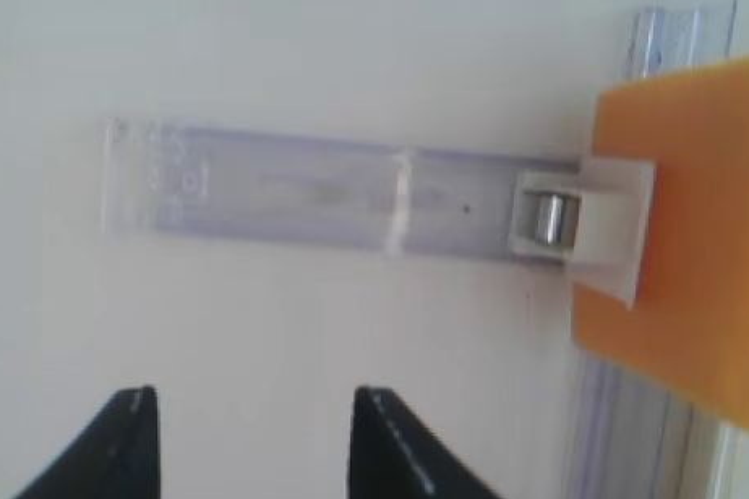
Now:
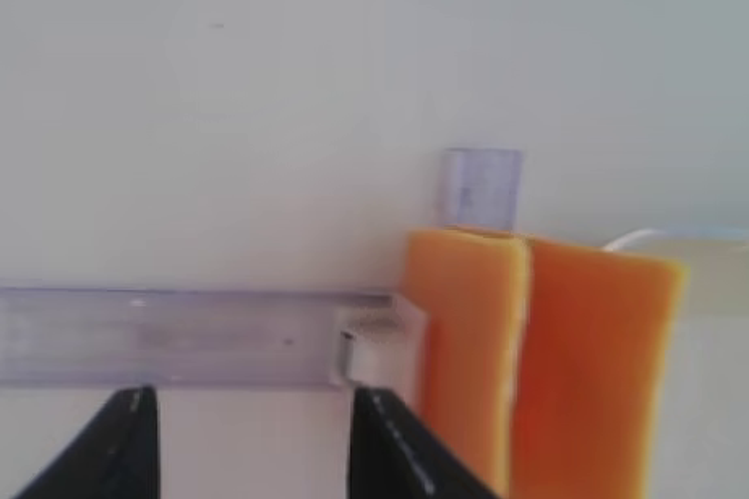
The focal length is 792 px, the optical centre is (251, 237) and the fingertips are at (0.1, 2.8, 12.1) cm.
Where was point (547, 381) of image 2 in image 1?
out of view
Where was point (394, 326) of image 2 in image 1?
[594, 187]
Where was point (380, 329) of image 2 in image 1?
[583, 187]
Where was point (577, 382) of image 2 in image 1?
out of view
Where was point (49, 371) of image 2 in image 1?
[224, 222]
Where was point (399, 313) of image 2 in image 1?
[599, 174]
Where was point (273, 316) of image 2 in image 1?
[451, 179]
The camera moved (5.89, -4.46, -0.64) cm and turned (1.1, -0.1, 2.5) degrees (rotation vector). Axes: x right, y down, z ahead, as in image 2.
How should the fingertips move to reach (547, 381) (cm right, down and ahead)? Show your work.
Same point in image 1: out of view, so can't triangulate
Depth by eye ≈ 21.1 cm
Right of the camera = (x - centre x) × depth / focal length = (547 - 251) × 21.1 / 792 = 7.9 cm
Down from the camera = (y - centre y) × depth / focal length = (381 - 237) × 21.1 / 792 = 3.8 cm
From the fingertips = (right, down, depth) - fingertips = (7.9, 3.8, 21.1) - (0.1, 2.8, 12.1) = (7.8, 1.0, 9.0) cm
Between the fingers? no
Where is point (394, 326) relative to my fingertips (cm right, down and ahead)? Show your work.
Same point in image 1: (594, 187)
Lens distortion: small
Without the rotation = (594, 187) rotated by (-1.1, 0.1, -2.5) degrees = (593, 187)
Shift in x = 593 - 394 = 199 px
Pixels from centre = 593 - 251 = 342 px
Depth = (focal length × move right - pixels from centre × move ahead) / shift = (792 × 5.89 - 342 × (-0.64)) / 199 = (4664.88 - (-218.88)) / 199 = 4883.76 / 199 = 24.5 cm
Right of the camera = (x - centre x) × depth / focal length = (394 - 251) × 24.5 / 792 = 4.4 cm
Down from the camera = (y - centre y) × depth / focal length = (326 - 237) × 24.5 / 792 = 2.8 cm
From the fingertips = (right, down, depth) - fingertips = (4.4, 2.8, 24.5) - (0.1, 2.8, 12.1) = (4.3, 0.0, 12.4) cm
Between the fingers? no
